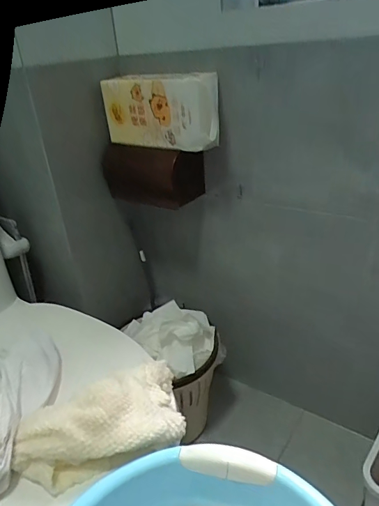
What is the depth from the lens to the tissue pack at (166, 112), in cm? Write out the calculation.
Opposite edges: (104, 112), (218, 112)
Actual span across the line of sight ≈ 22.9 cm
Apparent span = 218 - 104 = 114 px
Focal length ≈ 400 px
Distance from the camera = focal length * actual span / apparent span = 400 * 22.9 / 114 = 80.4 cm
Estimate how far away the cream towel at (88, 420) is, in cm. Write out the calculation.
Opposite edges: (11, 466), (174, 397)
Actual span across the line of sight ≈ 23.1 cm
Apparent span = sqrt((174 - 11)^2 + (466 - 397)^2) = 177 px
Distance from the camera = focal length * actual span / apparent span = 400 * 23.1 / 177 = 52.2 cm
